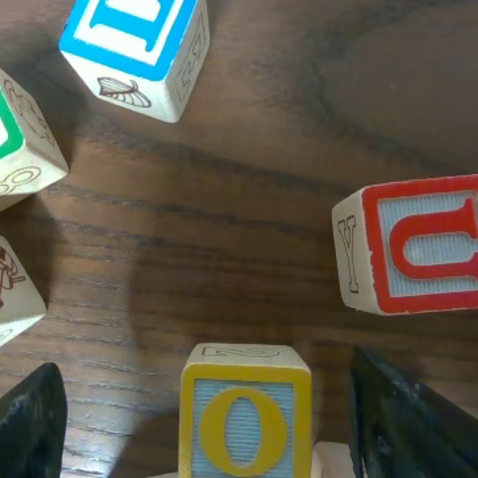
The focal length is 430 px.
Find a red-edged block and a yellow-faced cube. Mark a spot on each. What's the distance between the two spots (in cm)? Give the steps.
Red-edged block: pixel (418, 239), depth ≈ 9.7 cm
Yellow-faced cube: pixel (244, 418), depth ≈ 9.6 cm
Offset in the image plane ≈ 5.6 cm
Depth offset = 9.7 - 9.6 = 0.1 cm
Straight-line distance = √(offset in the image plane² + depth offset²) = √(5.6² + 0.1²) = 5.6 cm
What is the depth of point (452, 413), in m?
0.065
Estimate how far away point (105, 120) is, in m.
0.138
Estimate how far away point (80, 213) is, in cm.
13.6
